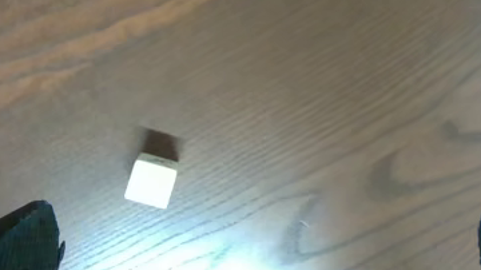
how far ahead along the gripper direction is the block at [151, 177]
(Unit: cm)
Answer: About 18.3 cm.
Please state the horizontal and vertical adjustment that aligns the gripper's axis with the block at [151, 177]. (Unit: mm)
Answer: 81 mm to the left; 127 mm down.
